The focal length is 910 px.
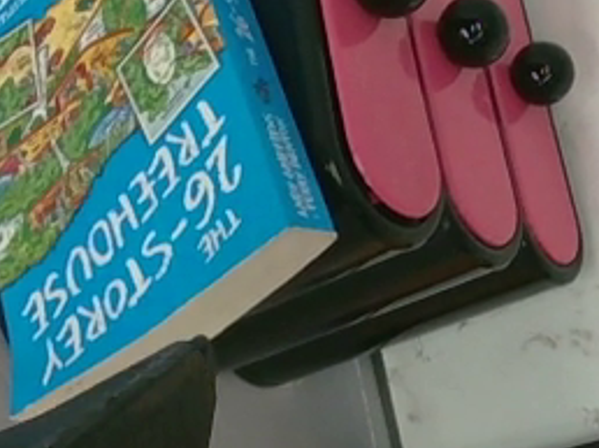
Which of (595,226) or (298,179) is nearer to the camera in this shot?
(298,179)

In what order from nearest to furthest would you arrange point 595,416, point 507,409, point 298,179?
point 298,179, point 595,416, point 507,409

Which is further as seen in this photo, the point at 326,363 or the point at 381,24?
the point at 326,363

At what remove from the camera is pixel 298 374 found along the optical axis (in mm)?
495

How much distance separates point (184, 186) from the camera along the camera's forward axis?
30.2cm

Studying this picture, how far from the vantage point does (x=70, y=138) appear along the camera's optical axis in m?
0.35

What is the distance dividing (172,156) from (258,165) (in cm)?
3.9

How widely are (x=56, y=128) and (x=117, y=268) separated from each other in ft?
0.22

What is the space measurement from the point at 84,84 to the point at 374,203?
0.12 meters

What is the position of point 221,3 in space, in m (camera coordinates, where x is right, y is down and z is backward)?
(-0.024, -0.073, -0.313)

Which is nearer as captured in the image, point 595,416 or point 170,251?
point 170,251

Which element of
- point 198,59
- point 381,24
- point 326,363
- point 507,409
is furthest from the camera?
point 326,363

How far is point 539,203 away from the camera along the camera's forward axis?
1.304 feet

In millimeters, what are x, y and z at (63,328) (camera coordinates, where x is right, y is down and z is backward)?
(-78, 36, -328)

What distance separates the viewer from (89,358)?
315 mm

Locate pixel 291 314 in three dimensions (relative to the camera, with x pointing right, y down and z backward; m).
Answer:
(-0.002, 0.038, -0.386)

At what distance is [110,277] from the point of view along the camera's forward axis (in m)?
0.32

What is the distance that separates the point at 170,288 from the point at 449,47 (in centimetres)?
15.7

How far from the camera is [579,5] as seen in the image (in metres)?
0.45

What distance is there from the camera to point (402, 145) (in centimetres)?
32.4

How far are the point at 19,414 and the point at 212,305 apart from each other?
0.267 feet

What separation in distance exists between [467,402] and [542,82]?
0.543ft

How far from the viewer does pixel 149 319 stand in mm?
301
